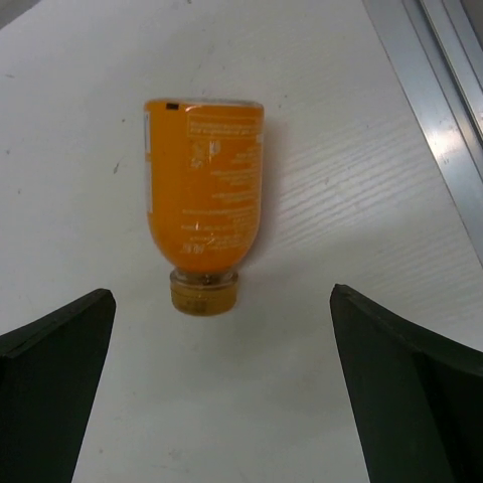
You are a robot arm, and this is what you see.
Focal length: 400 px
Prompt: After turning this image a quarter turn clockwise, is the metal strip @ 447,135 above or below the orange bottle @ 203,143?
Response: Below.

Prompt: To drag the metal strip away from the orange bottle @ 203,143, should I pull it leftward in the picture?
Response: No.

